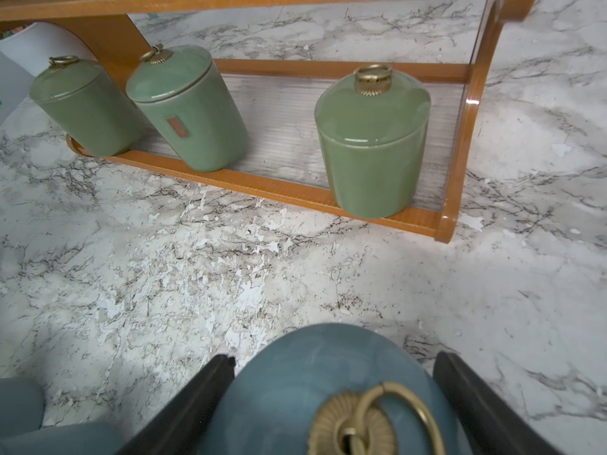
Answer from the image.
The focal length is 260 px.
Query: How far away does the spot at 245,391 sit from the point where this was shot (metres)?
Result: The depth is 0.076 metres.
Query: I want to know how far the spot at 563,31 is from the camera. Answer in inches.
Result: Maybe 10.2 inches.
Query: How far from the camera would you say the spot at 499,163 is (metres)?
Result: Its depth is about 0.220 metres.
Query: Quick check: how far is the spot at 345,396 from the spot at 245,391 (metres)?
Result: Around 0.030 metres.
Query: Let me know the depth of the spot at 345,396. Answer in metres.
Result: 0.065 metres or so.
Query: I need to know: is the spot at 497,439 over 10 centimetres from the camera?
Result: no
